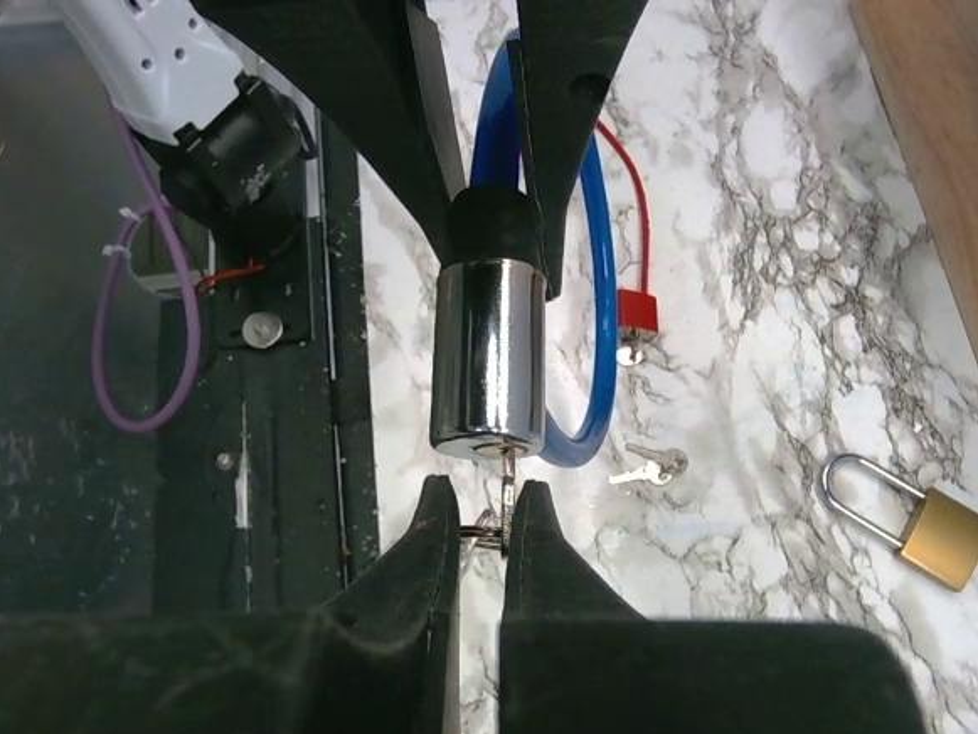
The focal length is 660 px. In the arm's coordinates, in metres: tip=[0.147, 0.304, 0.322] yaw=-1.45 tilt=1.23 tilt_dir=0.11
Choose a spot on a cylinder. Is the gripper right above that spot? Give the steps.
Cylinder: at (489, 364)
Spot straight below the gripper: (497, 601)
Error right in the picture ≈ -0.002 m
Error up in the picture ≈ 0.021 m
Picture right, in the arm's axes = (cos(yaw), sin(yaw)) = (cos(-1.45), sin(-1.45)) = (0.121, -0.993)
Picture up, in the arm's axes = (-sin(yaw), cos(yaw)) = (0.993, 0.121)
Move = error right × picture right + error up × picture up = -0.002 × (0.121, -0.993) + 0.021 × (0.993, 0.121) = (0.021, 0.005) m
Target = tip + move = (0.147, 0.304) + (0.021, 0.005) = (0.168, 0.309) m
Distance to move = √(0.021² + 0.005²) = 0.022 m
Lined up (within 0.02 m)? 0.022 ≥ 0.02, so no
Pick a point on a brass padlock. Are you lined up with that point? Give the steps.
Brass padlock: at (935, 534)
Spot straight below the gripper: (497, 601)
Error right in the picture ≈ 0.297 m
Error up in the picture ≈ 0.040 m
Picture right, in the arm's axes = (cos(yaw), sin(yaw)) = (cos(-1.45), sin(-1.45)) = (0.121, -0.993)
Picture up, in the arm's axes = (-sin(yaw), cos(yaw)) = (0.993, 0.121)
Move = error right × picture right + error up × picture up = 0.297 × (0.121, -0.993) + 0.040 × (0.993, 0.121) = (0.076, -0.290) m
Target = tip + move = (0.147, 0.304) + (0.076, -0.290) = (0.223, 0.014) m
Distance to move = √(0.076² + (-0.290)²) = 0.300 m
Lined up (within 0.02 m)? 0.300 ≥ 0.02, so no
